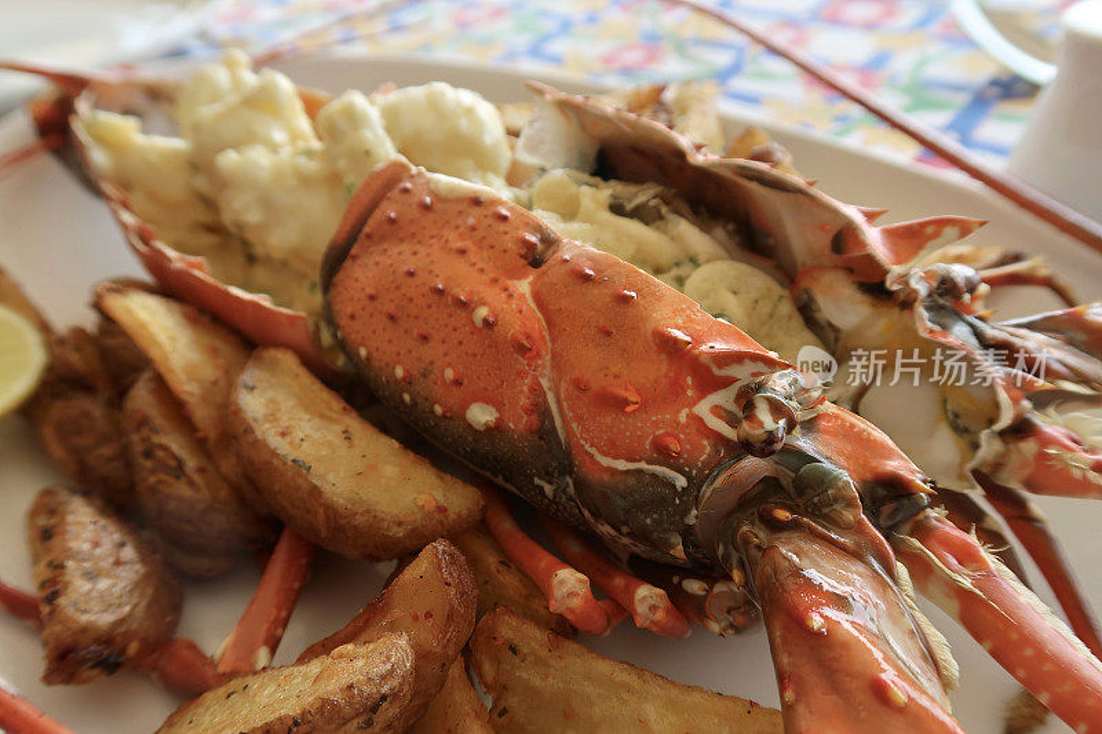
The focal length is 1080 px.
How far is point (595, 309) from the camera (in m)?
0.245
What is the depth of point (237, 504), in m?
0.303
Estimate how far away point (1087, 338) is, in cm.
28.1
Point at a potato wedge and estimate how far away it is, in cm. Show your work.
Pixel: (312, 696)
Edge pixels: (160, 729), (411, 676)
Size in the image = √((411 - 160)² + (729 - 676)²) = 257 px
Actual size ≈ 5.5 cm
Depth = focal length · actual size / size in the image = 1080 · 5.5 / 257 = 23.1 cm
